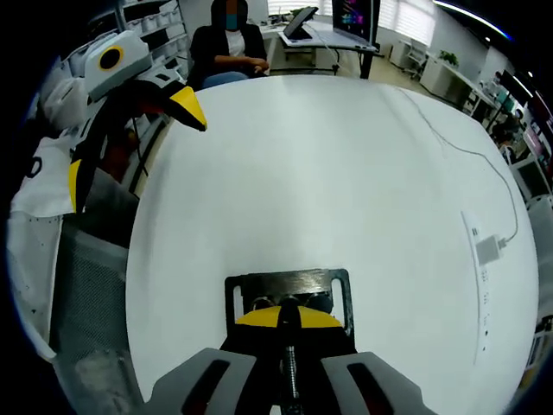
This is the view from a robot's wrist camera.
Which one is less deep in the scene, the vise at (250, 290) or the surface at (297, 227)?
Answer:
The vise at (250, 290).
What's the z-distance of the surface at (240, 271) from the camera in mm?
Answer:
200 mm.
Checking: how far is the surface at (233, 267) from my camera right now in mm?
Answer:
202 mm.
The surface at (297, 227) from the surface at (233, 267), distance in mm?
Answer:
89 mm.
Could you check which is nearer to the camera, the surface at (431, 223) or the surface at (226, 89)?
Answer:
The surface at (431, 223).
